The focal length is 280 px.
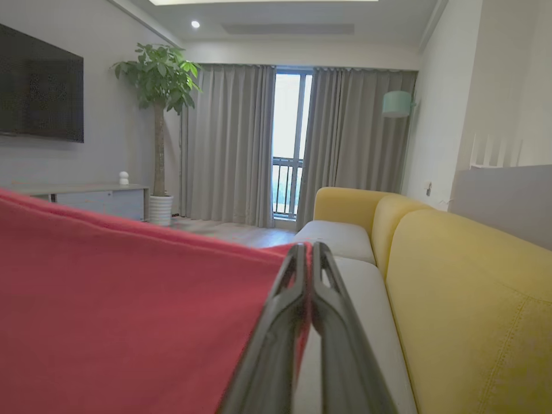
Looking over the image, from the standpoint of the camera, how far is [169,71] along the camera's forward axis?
3.081 metres

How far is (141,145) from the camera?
3.439 m

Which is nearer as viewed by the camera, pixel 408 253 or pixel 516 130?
pixel 408 253

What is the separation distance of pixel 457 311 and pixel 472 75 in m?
1.470

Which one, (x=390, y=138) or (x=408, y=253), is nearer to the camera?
(x=408, y=253)

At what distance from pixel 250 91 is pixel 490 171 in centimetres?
324.0

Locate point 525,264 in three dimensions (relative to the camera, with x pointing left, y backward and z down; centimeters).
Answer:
(-43.1, -43.4, 9.7)

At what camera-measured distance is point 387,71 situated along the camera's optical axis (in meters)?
3.297

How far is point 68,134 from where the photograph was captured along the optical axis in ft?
8.326

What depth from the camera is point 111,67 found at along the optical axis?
296.7 cm

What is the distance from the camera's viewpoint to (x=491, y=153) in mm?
1368

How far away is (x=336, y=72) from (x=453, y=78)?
6.360ft

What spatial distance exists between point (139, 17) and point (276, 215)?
8.623ft

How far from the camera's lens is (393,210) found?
63.48 inches

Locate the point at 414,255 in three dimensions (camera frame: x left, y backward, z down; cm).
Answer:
(-46.4, -89.5, 15.9)

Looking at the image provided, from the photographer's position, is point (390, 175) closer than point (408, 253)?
No

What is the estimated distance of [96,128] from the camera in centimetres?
286.8
